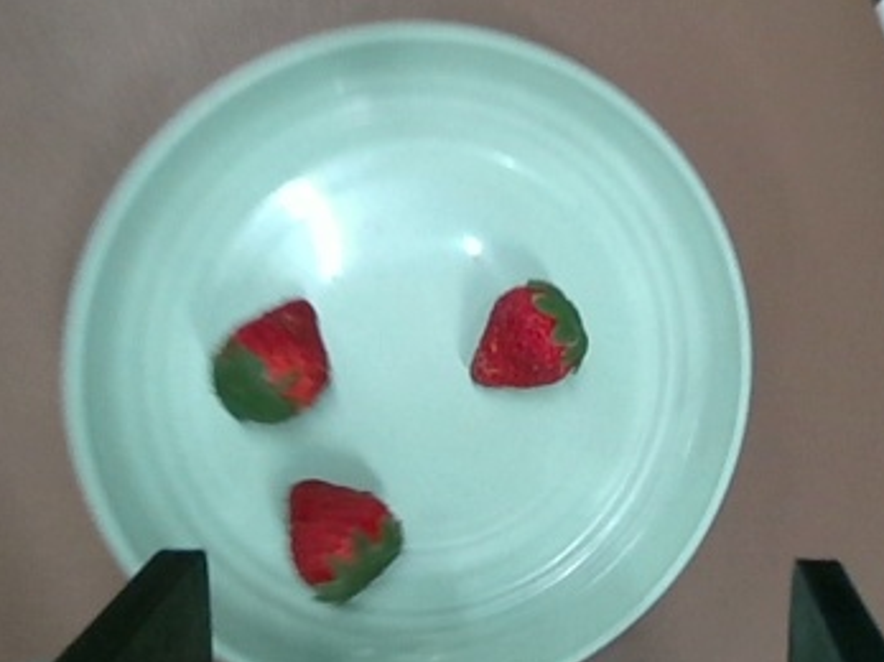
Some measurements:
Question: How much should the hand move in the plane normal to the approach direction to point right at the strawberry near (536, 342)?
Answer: right: 2 millimeters, up: 21 millimeters

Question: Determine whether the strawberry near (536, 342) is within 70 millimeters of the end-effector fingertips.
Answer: no

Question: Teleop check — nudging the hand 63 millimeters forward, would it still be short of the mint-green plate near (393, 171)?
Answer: yes

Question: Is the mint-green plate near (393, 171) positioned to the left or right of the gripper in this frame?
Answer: left

